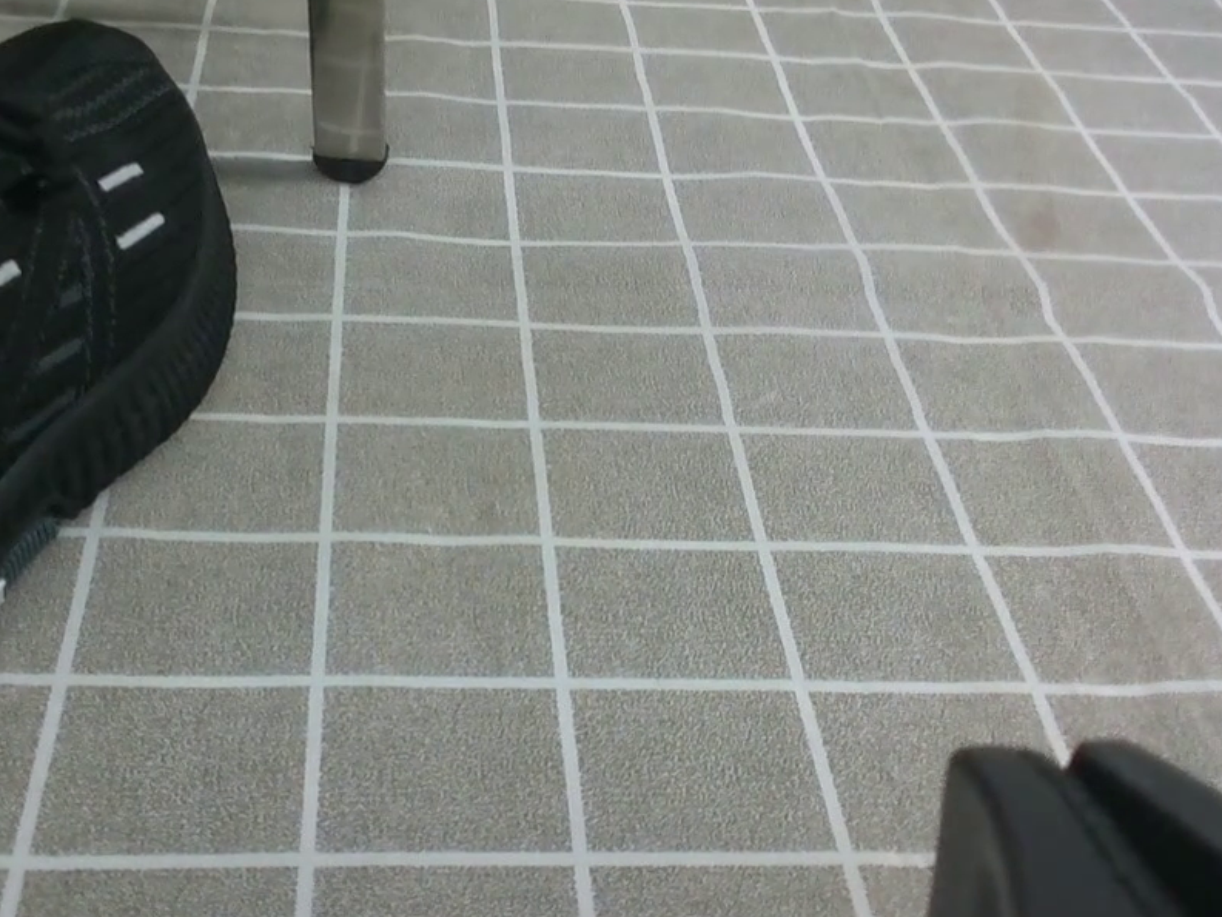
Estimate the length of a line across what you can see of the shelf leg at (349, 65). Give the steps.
Real size ≈ 2.0 cm
Edges: (310, 67), (384, 65)
Apparent size = sqrt((384 - 310)^2 + (67 - 65)^2) = 74 px
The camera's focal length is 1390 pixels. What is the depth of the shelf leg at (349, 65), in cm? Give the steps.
Distance = focal length * real size / apparent size = 1390 * 2.0 / 74 = 37.6 cm
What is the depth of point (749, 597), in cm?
28.3
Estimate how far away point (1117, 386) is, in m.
0.341
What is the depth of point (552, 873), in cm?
23.3
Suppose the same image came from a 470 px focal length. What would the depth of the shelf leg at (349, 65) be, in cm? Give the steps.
Distance = focal length * real size / apparent size = 470 * 2.0 / 74 = 12.7 cm
